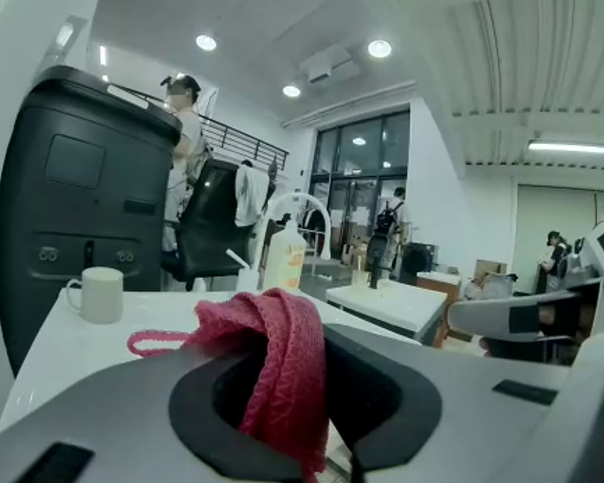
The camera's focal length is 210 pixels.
<question>what is distance between point x=268, y=76 and point x=441, y=345
(a) 1.7 metres (b) 7.4 metres (c) 15.4 metres (d) 3.5 metres</question>
<answer>b</answer>
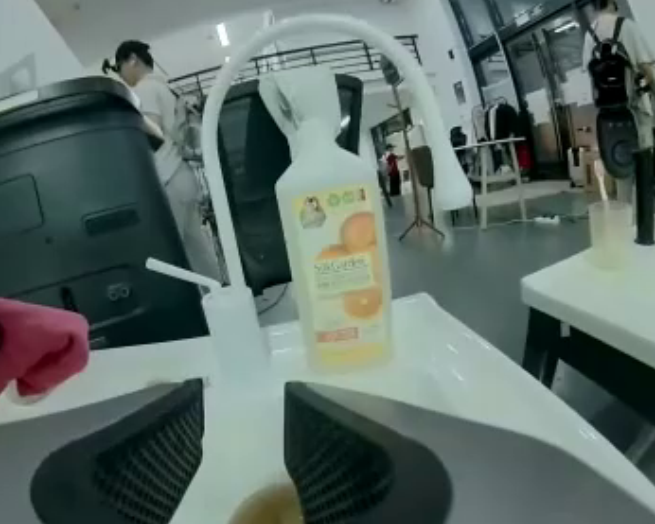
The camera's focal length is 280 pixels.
<question>what is distance between point x=2, y=371 and point x=84, y=237
(a) 0.2 metres (b) 0.7 metres (c) 0.3 metres (d) 0.5 metres</question>
<answer>d</answer>
